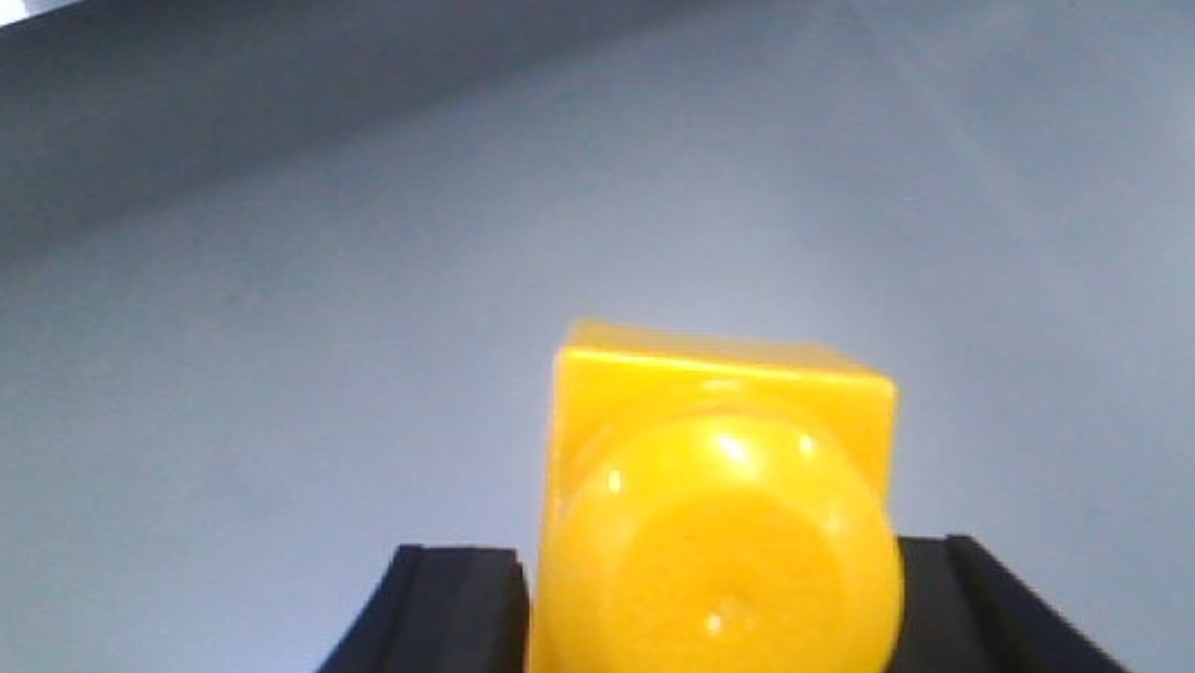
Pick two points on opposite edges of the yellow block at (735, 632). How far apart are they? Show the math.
Actual size ≈ 3.1 cm
Edges: (534, 612), (889, 648)
Apparent size = √((889 - 534)² + (648 - 612)²) = 357 px
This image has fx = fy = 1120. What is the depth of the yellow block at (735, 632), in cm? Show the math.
Depth = focal length × actual size / apparent size = 1120 × 3.1 / 357 = 9.7 cm
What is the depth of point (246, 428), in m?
1.185
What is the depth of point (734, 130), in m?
1.433
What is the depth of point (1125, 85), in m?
1.514
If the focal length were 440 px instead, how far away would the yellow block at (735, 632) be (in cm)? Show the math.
Depth = focal length × actual size / apparent size = 440 × 3.1 / 357 = 3.8 cm
